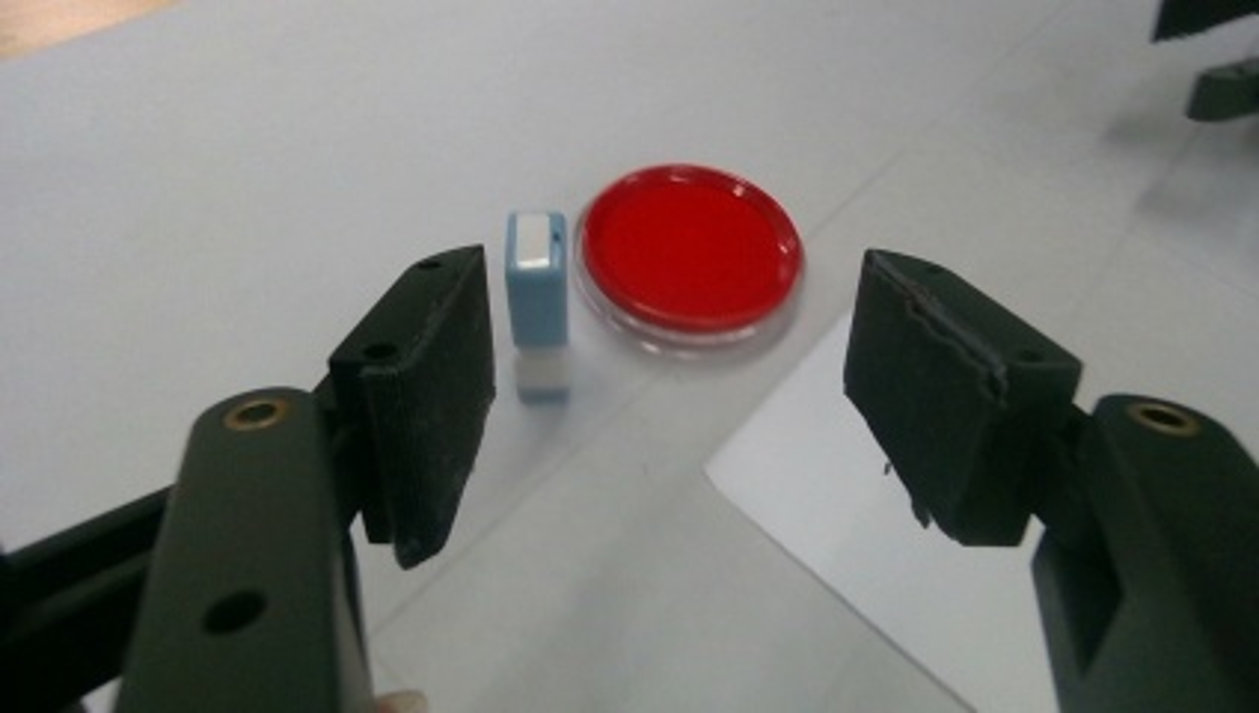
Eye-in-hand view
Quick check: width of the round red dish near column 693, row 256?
7.6 cm

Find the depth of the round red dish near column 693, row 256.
22.0 cm

